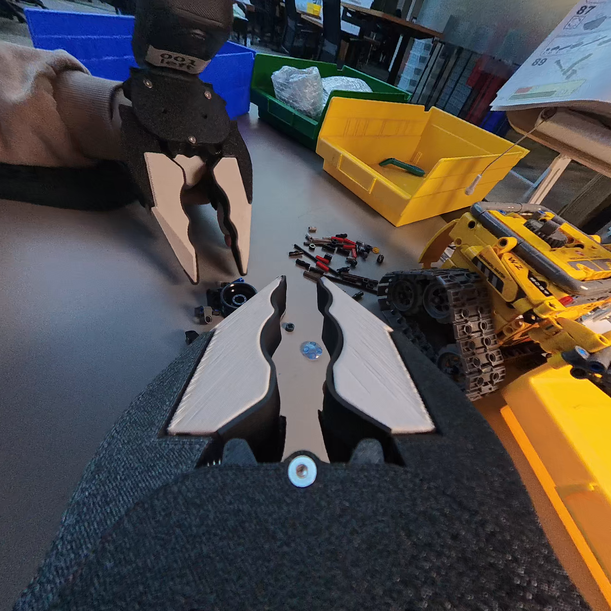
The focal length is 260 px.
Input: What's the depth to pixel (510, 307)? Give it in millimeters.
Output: 173
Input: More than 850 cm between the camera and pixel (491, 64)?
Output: no
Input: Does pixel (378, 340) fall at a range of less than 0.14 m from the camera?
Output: yes
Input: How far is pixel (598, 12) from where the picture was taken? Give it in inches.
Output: 9.5
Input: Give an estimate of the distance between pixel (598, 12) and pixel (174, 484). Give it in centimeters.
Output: 47.3
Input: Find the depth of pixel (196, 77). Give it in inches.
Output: 8.2
